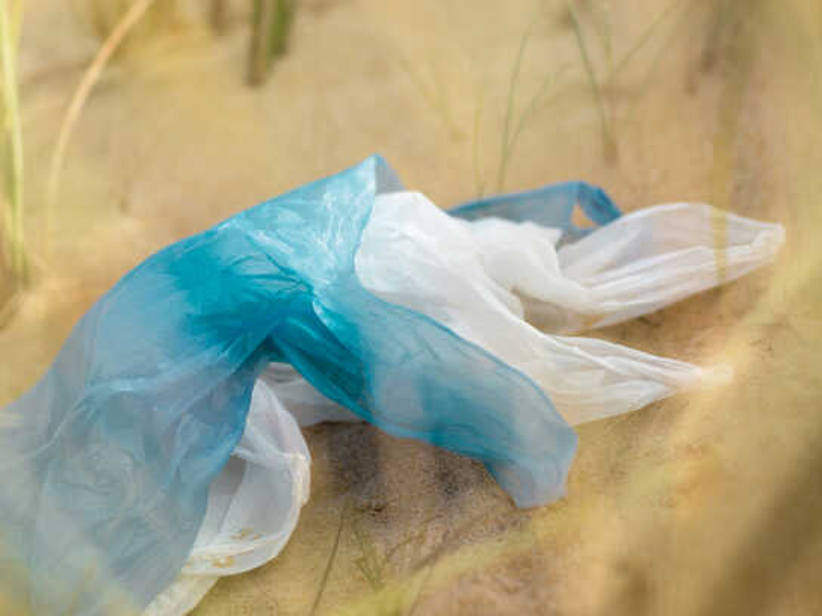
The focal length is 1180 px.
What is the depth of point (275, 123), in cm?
94.6
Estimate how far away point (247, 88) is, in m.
0.983
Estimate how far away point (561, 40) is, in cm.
95.9
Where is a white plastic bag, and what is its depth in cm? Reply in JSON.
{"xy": [624, 261], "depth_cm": 70.3}
